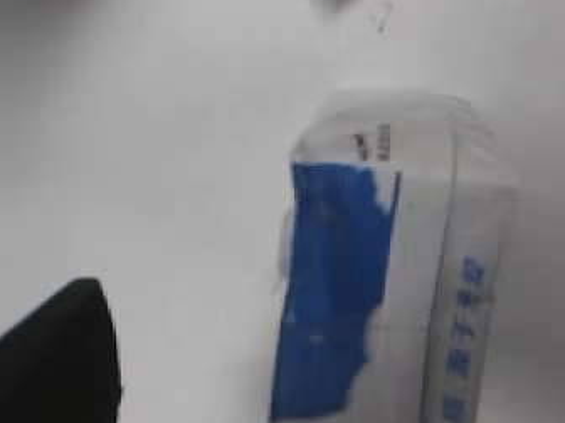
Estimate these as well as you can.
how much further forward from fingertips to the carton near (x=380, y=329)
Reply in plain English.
The forward distance from the fingertips along the tool axis to the carton near (x=380, y=329) is 0.012 meters.
